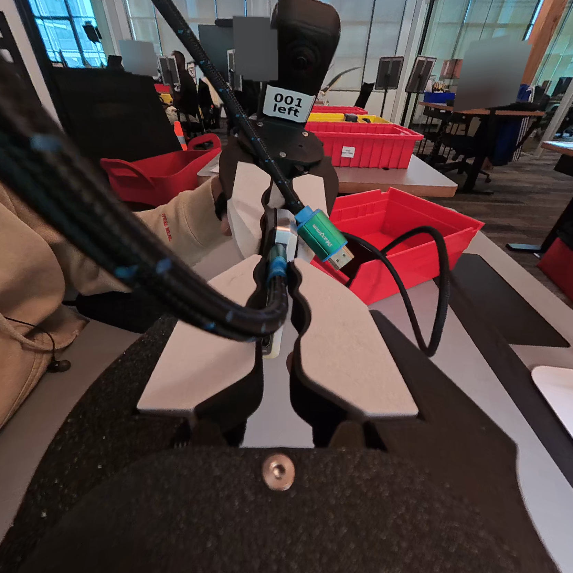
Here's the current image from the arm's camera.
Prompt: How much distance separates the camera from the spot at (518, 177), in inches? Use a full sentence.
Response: The distance from the camera to the spot at (518, 177) is 147.3 in.

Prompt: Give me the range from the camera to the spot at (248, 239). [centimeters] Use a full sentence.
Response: Along the camera's viewing axis, the spot at (248, 239) is 17.7 cm out.

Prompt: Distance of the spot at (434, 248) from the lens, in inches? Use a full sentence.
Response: The distance between the lens and the spot at (434, 248) is 17.2 in.

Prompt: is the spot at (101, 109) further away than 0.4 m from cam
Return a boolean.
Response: True

